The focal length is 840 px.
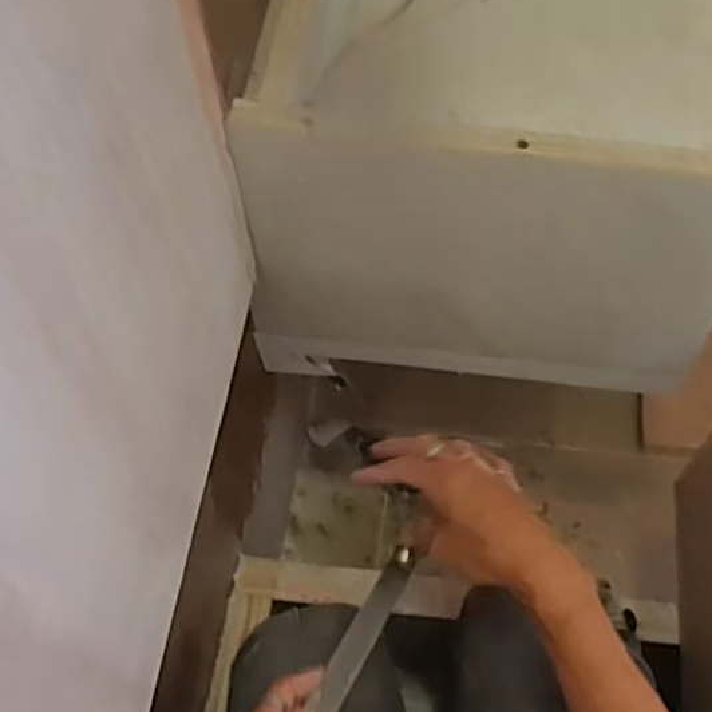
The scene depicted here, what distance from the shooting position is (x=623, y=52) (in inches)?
24.34

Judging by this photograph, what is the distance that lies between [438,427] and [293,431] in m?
0.169

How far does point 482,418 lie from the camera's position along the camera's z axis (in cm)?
97.0

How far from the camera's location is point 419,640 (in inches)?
34.98

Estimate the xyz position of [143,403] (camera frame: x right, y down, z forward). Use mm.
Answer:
(-102, 25, 418)

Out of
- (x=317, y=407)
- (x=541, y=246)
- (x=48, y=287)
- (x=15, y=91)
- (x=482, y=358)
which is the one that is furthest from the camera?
(x=317, y=407)

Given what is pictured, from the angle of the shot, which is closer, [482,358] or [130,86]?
[130,86]

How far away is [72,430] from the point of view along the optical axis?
0.341 meters

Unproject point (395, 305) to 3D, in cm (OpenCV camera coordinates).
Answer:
(3.3, -3.7, 66.0)

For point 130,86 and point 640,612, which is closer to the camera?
point 130,86

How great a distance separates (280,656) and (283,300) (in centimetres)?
26.8

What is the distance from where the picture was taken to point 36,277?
0.996 feet

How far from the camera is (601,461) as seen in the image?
0.966 metres

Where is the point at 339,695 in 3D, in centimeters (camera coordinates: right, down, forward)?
(-1.0, 22.1, 52.8)

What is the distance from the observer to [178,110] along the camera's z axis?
0.436 meters

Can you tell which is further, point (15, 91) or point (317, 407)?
point (317, 407)

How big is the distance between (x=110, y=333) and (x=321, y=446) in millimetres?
612

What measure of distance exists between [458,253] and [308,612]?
0.299m

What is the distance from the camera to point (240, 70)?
1.777 ft

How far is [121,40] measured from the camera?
1.196 ft

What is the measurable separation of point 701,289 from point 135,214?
38.6 cm

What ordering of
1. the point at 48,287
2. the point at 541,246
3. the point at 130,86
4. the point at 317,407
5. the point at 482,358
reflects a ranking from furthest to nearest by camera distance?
the point at 317,407, the point at 482,358, the point at 541,246, the point at 130,86, the point at 48,287

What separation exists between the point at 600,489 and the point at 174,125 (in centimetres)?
69.9
